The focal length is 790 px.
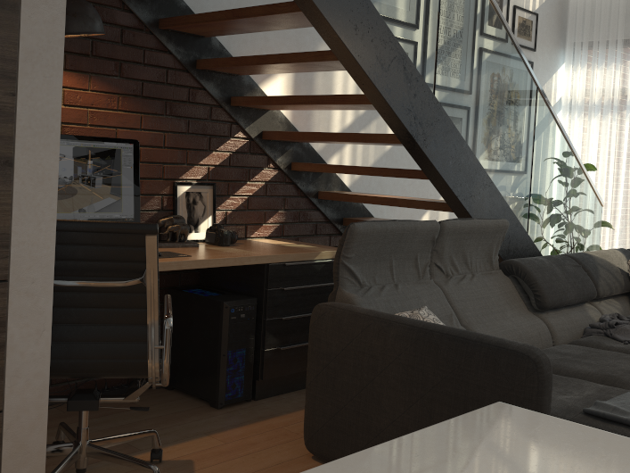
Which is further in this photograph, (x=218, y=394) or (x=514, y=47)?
(x=514, y=47)

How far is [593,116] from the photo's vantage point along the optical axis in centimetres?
699

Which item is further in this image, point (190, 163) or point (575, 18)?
point (575, 18)

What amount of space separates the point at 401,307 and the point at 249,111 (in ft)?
5.55

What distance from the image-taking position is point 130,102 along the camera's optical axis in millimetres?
3998

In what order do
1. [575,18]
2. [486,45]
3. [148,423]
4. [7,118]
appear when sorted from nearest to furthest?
[7,118], [148,423], [486,45], [575,18]

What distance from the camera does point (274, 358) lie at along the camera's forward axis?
4.08 m

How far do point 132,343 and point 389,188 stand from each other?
310cm

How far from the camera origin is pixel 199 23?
3.82m

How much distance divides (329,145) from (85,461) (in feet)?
8.94

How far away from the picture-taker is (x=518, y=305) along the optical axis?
4063 mm

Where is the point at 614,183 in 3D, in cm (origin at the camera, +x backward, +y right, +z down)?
(-690, 266, -47)

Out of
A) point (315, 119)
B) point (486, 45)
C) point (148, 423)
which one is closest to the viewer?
point (148, 423)

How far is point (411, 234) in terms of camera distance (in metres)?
3.56

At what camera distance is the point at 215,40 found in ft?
14.2

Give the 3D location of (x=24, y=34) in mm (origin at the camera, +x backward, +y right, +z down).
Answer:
(-2176, -797, -555)

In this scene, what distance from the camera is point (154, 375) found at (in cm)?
278

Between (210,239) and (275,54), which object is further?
(210,239)

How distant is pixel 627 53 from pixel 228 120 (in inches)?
163

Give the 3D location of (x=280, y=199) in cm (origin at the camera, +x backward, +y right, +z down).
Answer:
(-482, -21, -23)

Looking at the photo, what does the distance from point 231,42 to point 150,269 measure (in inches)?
81.9

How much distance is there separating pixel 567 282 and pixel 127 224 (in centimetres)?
264

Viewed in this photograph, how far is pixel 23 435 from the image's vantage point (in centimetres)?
231
